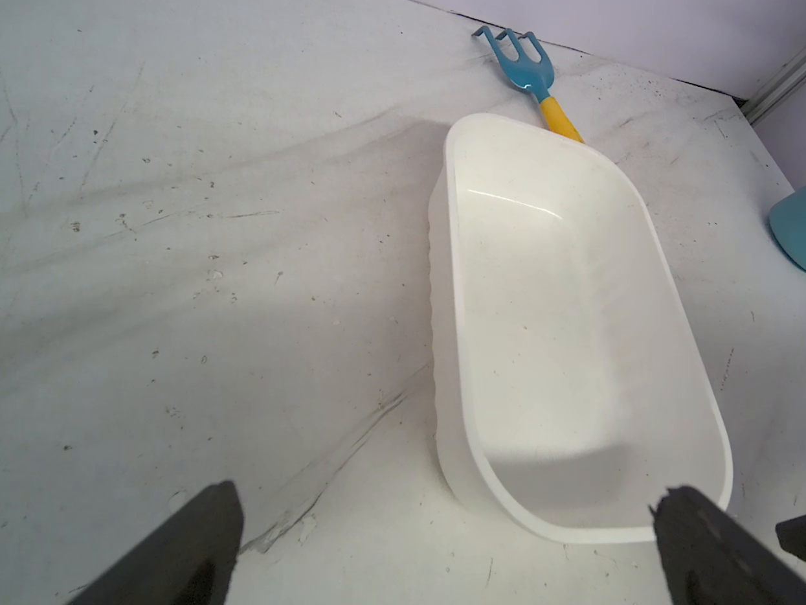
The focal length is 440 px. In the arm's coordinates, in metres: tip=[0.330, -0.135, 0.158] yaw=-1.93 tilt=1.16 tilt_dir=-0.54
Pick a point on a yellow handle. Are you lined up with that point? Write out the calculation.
Yellow handle: pixel (553, 113)
Spot straight below the gripper: (335, 566)
Error right in the picture ≈ 0.150 m
Error up in the picture ≈ 0.355 m
Picture right, in the arm's axes = (cos(yaw), sin(yaw)) = (cos(-1.93), sin(-1.93)) = (-0.352, -0.936)
Picture up, in the arm's axes = (-sin(yaw), cos(yaw)) = (0.936, -0.352)
Move = error right · picture right + error up · picture up = 0.150 · (-0.352, -0.936) + 0.355 · (0.936, -0.352) = (0.279, -0.265) m
Goal = tip + move = (0.330, -0.135) + (0.279, -0.265) = (0.609, -0.400) m
Distance to move = √(0.279² + (-0.265)²) = 0.385 m
Lined up (within 0.02 m)? 0.385 ≥ 0.02, so no
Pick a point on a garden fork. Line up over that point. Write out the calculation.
Garden fork: pixel (532, 76)
Spot straight below the gripper: (335, 566)
Error right in the picture ≈ 0.128 m
Error up in the picture ≈ 0.396 m
Picture right, in the arm's axes = (cos(yaw), sin(yaw)) = (cos(-1.93), sin(-1.93)) = (-0.352, -0.936)
Picture up, in the arm's axes = (-sin(yaw), cos(yaw)) = (0.936, -0.352)
Move = error right · picture right + error up · picture up = 0.128 · (-0.352, -0.936) + 0.396 · (0.936, -0.352) = (0.326, -0.259) m
Goal = tip + move = (0.330, -0.135) + (0.326, -0.259) = (0.656, -0.394) m
Distance to move = √(0.326² + (-0.259)²) = 0.416 m
Lined up to begin with (within 0.02 m)? 0.416 ≥ 0.02, so no
